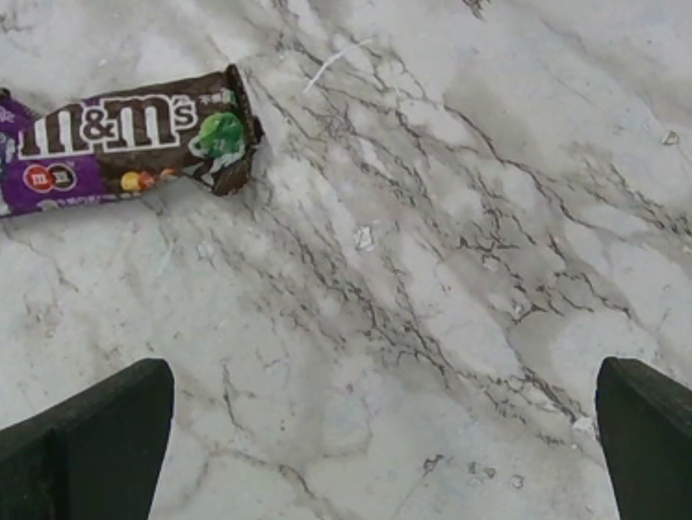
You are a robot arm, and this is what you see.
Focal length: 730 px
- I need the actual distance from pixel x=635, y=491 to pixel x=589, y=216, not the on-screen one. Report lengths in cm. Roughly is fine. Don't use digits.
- Twenty-one centimetres.
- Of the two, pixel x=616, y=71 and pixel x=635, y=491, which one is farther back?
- Pixel x=616, y=71.
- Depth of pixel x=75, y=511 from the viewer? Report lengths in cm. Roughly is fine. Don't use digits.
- Eleven centimetres.
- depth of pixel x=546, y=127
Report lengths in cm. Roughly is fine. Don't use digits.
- Thirty-two centimetres.
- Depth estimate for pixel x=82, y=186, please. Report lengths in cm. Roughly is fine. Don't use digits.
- Thirty-one centimetres.
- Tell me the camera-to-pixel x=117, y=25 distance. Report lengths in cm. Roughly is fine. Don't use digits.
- Thirty-four centimetres.
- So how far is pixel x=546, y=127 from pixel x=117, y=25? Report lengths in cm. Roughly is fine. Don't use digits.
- Twenty centimetres.
